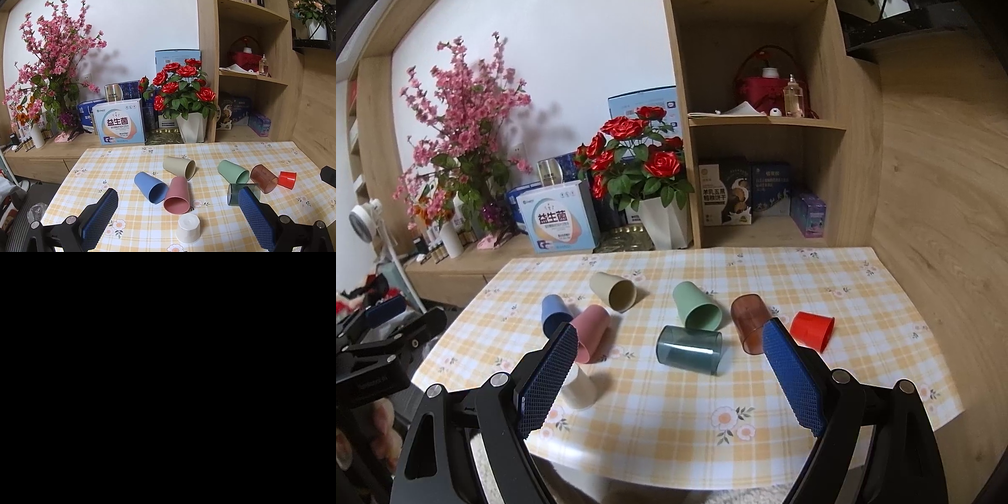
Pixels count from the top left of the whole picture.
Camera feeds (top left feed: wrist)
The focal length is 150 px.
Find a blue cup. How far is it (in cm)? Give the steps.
Position in the image: (150, 188)
Edges: (144, 196), (155, 177)
Size in pixels = sqrt((155 - 144)**2 + (196 - 177)**2) = 22 px
Actual size ~ 6.3 cm
Distance = focal length * actual size / size in pixels = 150 * 6.3 / 22 = 43.0 cm
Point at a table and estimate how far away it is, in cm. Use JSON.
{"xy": [227, 251], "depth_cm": 28.2}
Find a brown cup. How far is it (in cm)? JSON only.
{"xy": [263, 182], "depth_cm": 42.2}
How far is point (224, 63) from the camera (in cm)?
81.1
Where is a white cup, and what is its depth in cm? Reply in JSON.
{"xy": [188, 229], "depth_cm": 28.8}
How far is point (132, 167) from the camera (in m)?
0.58
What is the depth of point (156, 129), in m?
0.96
